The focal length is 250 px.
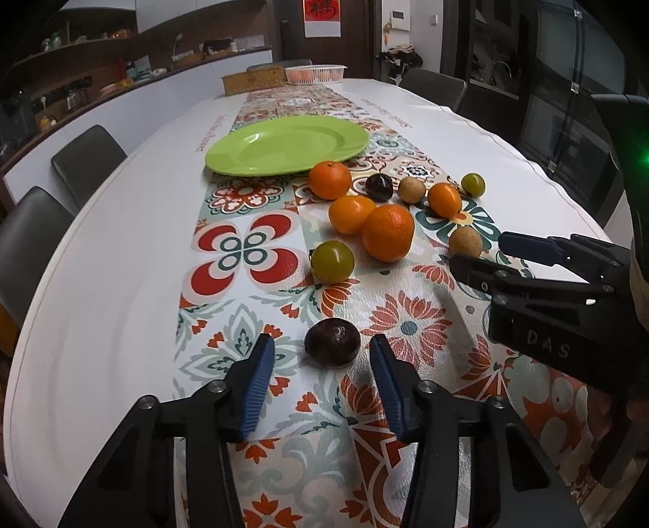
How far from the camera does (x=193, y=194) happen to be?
25.4 centimetres

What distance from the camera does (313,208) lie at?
0.721 feet

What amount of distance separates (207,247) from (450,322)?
0.194m

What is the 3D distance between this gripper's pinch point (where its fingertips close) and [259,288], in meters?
0.060

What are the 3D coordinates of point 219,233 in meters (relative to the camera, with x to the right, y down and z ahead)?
(-0.090, -0.038, 0.205)

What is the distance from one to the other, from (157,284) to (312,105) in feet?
1.776

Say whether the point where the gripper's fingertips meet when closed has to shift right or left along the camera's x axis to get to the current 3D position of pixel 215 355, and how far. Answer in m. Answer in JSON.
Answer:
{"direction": "left", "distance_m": 0.063}

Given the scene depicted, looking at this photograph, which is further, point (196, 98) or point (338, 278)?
point (196, 98)

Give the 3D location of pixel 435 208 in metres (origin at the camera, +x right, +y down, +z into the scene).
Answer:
(0.102, -0.060, 0.201)

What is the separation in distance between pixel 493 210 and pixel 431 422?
252 millimetres

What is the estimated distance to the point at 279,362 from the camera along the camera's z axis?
133mm

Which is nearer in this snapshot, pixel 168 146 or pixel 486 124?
pixel 168 146

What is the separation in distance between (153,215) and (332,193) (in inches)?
8.13

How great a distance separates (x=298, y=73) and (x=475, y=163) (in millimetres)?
863

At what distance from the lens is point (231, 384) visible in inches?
3.14

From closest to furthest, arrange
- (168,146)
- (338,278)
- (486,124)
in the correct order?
(338,278) → (168,146) → (486,124)

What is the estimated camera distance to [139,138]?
3.406 feet

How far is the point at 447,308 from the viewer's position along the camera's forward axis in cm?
14.9

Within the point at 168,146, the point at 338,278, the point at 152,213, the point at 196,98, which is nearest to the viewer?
the point at 338,278

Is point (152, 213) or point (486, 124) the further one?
point (486, 124)

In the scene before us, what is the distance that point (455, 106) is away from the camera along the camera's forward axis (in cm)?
52.6

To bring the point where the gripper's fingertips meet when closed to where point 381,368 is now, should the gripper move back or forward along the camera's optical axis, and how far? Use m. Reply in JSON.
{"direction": "back", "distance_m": 0.032}

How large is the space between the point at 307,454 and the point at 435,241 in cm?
17.7

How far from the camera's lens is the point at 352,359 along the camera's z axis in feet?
0.408

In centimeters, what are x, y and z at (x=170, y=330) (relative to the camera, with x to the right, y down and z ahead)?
(-10.3, 3.7, 14.6)

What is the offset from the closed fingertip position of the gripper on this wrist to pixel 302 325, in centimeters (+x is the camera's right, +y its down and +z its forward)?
(-1.1, -0.5, 1.7)

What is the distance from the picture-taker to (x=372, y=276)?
168mm
